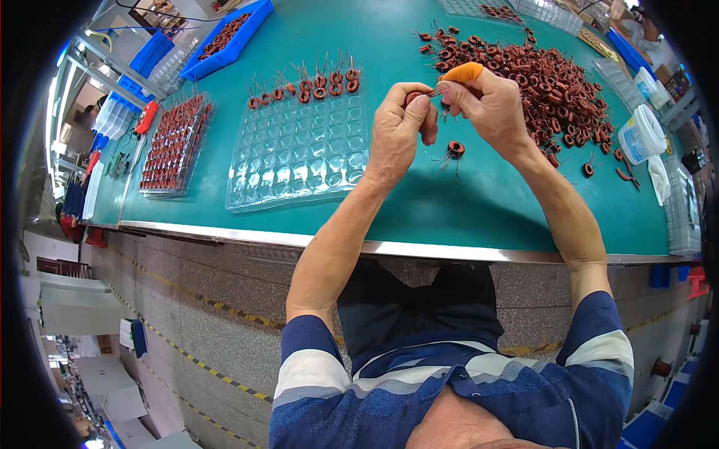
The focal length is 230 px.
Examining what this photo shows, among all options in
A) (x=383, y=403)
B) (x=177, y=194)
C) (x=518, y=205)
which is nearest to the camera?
(x=383, y=403)

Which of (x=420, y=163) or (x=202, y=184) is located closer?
(x=420, y=163)

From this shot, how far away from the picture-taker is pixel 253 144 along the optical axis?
400mm

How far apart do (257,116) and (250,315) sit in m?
1.070

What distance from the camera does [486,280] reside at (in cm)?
47.9

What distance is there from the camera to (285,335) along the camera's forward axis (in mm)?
266

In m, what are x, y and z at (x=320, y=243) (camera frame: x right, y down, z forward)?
(-0.063, 0.016, 0.295)

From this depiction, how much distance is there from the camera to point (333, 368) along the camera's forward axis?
230 millimetres

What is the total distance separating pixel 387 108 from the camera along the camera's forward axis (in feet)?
0.742

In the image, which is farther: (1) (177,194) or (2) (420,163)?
(1) (177,194)

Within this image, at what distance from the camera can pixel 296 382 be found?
0.194 meters

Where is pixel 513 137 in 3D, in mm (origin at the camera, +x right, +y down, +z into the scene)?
(156, -101, 198)

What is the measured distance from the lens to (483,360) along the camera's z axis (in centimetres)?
23.9

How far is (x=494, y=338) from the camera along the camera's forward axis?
15.88 inches

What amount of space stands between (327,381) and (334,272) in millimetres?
140

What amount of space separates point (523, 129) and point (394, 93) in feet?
0.494

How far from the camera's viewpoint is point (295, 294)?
0.299 meters

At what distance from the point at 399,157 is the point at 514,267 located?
101.3cm

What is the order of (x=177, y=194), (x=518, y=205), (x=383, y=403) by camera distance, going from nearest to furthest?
1. (x=383, y=403)
2. (x=518, y=205)
3. (x=177, y=194)

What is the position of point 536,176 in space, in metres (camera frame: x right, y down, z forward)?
(0.200, -0.066, 0.217)

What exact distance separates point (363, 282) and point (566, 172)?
50.3 cm

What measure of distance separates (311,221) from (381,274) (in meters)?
0.235

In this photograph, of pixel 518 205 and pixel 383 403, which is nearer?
pixel 383 403
